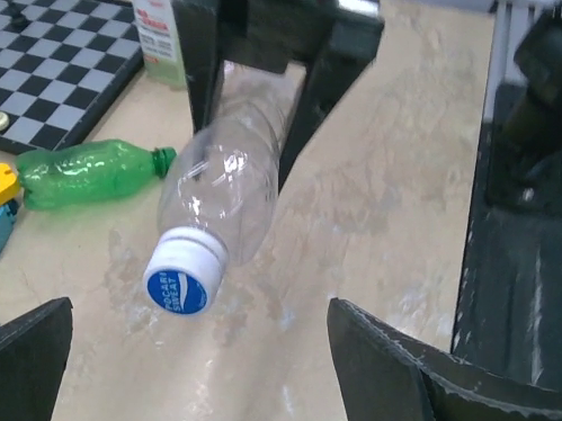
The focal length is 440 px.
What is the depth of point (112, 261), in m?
0.435
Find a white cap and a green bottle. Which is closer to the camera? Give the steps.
White cap: at (186, 269), depth ≈ 16.4 cm
Green bottle: at (104, 169), depth ≈ 44.0 cm
Depths: 16.4 < 44.0
Closer to the camera: white cap
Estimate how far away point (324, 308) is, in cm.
39.9
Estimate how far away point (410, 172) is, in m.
0.481
